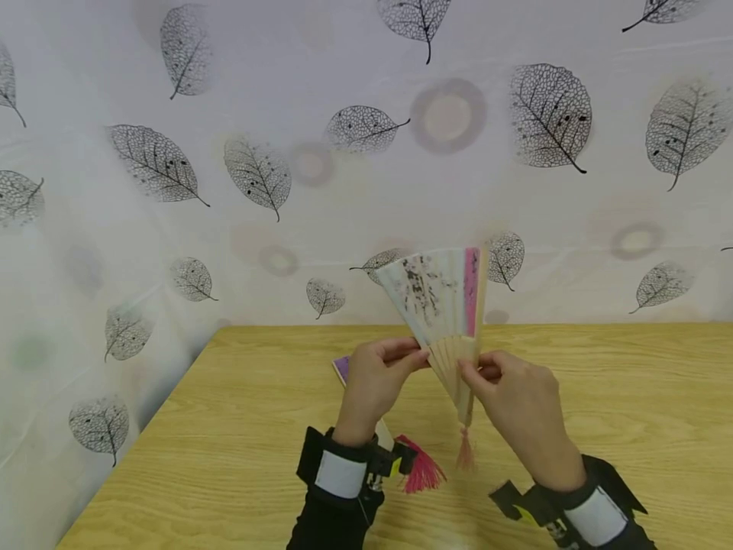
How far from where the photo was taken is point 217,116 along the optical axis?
51.5 cm

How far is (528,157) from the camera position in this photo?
50.9 cm

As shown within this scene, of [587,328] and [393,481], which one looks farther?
[587,328]

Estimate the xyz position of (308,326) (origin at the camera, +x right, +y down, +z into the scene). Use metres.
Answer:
(-0.121, 0.121, 0.752)

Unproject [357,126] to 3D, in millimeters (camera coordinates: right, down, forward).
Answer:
(-13, -231, 505)

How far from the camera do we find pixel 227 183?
1.877 ft

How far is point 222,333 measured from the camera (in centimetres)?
76.2

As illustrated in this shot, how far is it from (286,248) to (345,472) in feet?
1.420

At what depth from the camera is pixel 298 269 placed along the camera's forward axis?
2.208ft

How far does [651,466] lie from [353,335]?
1.558ft

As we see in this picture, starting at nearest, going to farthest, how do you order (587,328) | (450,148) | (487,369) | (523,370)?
(523,370), (487,369), (450,148), (587,328)

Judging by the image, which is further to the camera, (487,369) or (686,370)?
(686,370)

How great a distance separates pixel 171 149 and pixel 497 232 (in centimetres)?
53.9

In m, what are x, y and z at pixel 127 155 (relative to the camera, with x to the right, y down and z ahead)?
(-0.363, -0.200, 0.536)

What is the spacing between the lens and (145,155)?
548 millimetres

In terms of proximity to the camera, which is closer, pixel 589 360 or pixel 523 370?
pixel 523 370

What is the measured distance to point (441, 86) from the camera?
464 mm

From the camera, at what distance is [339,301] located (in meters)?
0.712

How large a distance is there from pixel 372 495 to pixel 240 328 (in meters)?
0.531

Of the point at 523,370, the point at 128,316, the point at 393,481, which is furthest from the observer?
the point at 128,316

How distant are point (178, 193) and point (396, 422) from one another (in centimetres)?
53.7

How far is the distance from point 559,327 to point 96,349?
76.4 centimetres

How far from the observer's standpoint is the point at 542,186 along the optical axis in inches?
21.17
